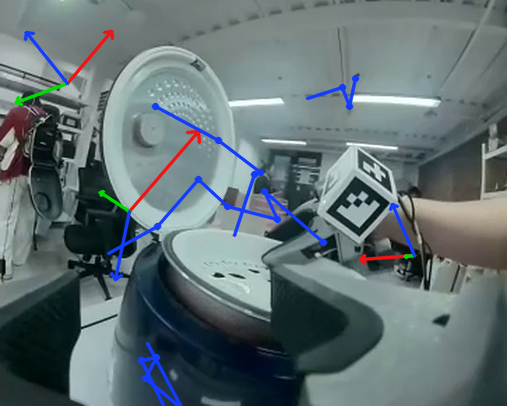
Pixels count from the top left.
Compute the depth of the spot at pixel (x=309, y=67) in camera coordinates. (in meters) About 2.79 metres.
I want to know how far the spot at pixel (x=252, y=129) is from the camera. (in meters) About 5.21 metres.
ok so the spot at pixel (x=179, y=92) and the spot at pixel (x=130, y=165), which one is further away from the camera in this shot The spot at pixel (x=179, y=92).
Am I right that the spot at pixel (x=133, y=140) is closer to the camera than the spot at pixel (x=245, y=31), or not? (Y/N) Y.
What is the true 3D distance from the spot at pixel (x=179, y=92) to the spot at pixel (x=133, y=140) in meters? About 0.11 metres.
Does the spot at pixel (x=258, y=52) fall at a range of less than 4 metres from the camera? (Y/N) Y.
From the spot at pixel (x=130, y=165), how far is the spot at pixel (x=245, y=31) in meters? About 2.74 metres.
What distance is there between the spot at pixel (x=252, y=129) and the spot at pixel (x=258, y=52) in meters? About 2.70 metres.
